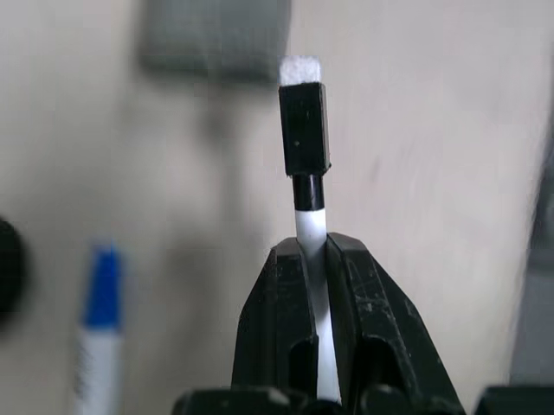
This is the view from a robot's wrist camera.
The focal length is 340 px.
**Turn the image a quarter turn anticlockwise: which of the marker at (97, 385) or the blue cap at (102, 315) is then nearer the right-hand edge?
(1) the marker
(2) the blue cap**
(1)

**Would lifting the marker at (97, 385) straight up in the picture leave it on the right side of the image?
(1) yes
(2) no**
(2)

